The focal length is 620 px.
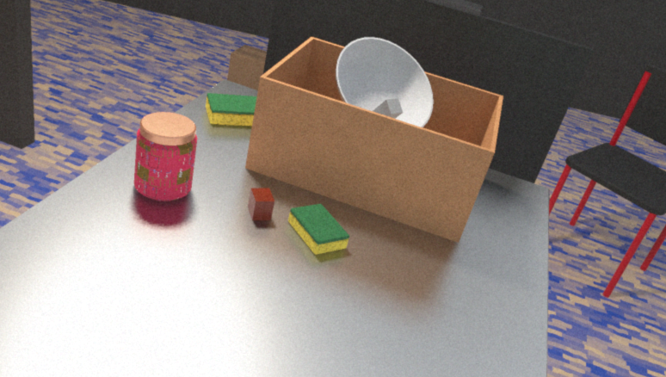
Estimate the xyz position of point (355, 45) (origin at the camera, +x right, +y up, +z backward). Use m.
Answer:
(0.039, 0.246, -1.068)

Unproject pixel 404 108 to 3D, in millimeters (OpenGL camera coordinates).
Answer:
(127, 143, -1106)

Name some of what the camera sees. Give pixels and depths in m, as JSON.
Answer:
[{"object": "sponge", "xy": [318, 228], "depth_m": 0.924}, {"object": "jar", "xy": [165, 156], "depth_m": 0.893}, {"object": "block", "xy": [261, 204], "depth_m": 0.936}, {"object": "bowl", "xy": [384, 78], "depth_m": 1.118}]

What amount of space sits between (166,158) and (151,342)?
0.944ft

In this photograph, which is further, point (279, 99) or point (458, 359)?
point (279, 99)

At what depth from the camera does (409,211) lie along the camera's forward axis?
101.8 cm

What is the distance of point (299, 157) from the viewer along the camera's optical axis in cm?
103.0

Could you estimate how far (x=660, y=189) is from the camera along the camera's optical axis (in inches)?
101.58

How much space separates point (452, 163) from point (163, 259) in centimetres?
44.9

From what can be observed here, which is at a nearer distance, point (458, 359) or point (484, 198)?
point (458, 359)

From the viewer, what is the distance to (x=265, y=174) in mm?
1065

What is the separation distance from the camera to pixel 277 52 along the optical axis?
5.250ft

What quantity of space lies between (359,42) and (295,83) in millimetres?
168

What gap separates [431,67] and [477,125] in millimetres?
359

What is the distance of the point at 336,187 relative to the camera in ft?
3.402

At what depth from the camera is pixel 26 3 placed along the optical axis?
237.5cm

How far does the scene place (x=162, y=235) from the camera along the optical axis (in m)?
0.872

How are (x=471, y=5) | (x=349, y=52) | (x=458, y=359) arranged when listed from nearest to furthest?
1. (x=458, y=359)
2. (x=349, y=52)
3. (x=471, y=5)
